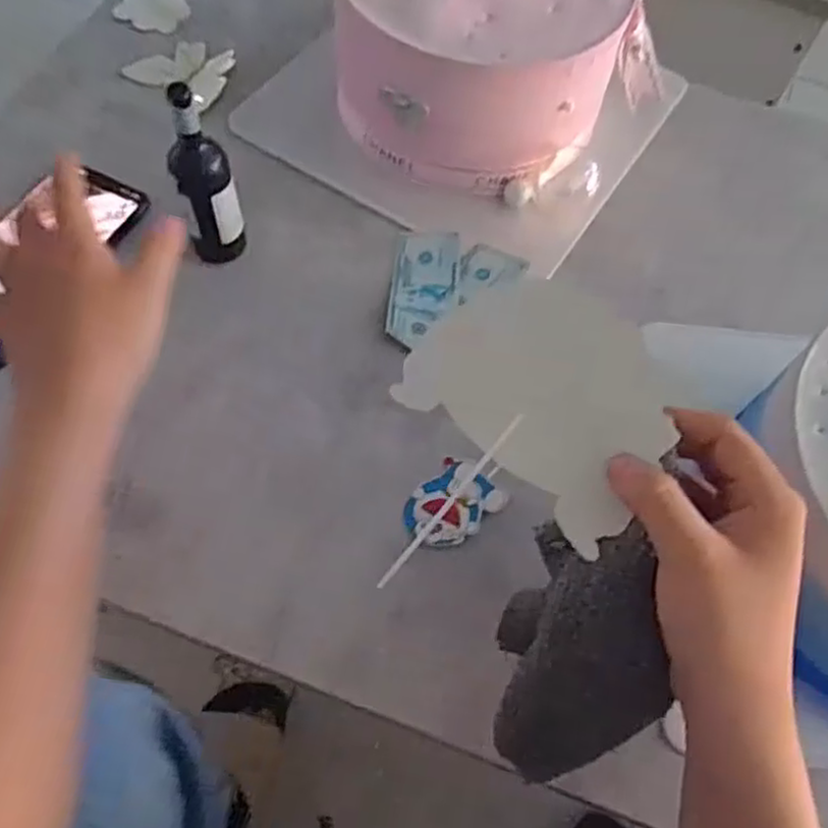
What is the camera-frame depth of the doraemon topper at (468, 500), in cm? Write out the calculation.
Opposite edges: (405, 530), (473, 462)
Actual size across the line of sight ≈ 5.6 cm
Size in the image = √((473 - 405)² + (530 - 462)²) = 96 px
Focal length ≈ 720 px
Depth = focal length · actual size / size in the image = 720 · 5.6 / 96 = 42.0 cm
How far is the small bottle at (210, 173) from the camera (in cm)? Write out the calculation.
Opposite edges: (169, 84), (229, 262)
Actual size across the line of sight ≈ 11.3 cm
Size in the image = √((229 - 169)² + (262 - 84)²) = 188 px
Depth = focal length · actual size / size in the image = 720 · 11.3 / 188 = 43.3 cm
